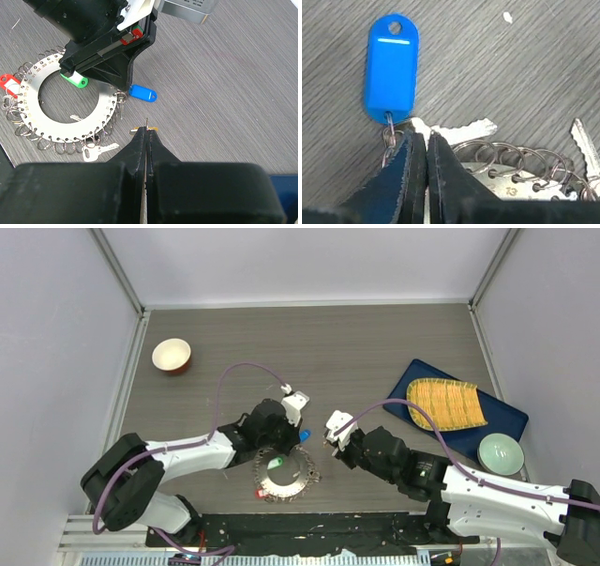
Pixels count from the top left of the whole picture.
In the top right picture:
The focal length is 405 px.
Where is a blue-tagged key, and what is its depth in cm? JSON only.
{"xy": [390, 65], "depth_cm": 17.4}
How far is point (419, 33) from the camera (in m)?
0.184
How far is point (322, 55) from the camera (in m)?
0.177
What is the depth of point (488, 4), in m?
0.189
